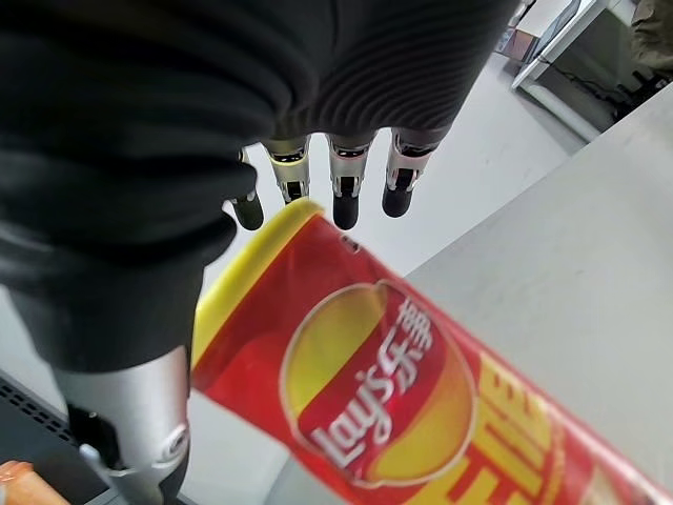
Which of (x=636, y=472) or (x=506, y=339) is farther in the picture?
(x=506, y=339)

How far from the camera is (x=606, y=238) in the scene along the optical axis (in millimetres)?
297

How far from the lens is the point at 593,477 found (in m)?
0.094

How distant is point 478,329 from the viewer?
0.380 meters

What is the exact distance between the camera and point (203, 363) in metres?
0.084

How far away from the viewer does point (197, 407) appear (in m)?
0.618

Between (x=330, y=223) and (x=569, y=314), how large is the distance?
0.899ft

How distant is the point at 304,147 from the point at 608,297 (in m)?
0.270

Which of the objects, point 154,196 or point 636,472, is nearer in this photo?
point 154,196

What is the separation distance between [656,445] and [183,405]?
0.761 feet

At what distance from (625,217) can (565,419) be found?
0.288 metres

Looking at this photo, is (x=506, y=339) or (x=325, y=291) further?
(x=506, y=339)

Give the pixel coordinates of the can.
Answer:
(400, 389)

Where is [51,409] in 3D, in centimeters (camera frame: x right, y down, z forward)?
(-39.3, 20.5, 48.1)

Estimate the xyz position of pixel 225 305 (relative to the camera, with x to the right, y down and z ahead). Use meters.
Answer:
(-0.025, 0.010, 0.087)

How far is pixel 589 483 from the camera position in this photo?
0.093 m

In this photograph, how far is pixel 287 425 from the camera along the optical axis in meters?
0.082

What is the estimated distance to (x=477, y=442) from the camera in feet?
0.291
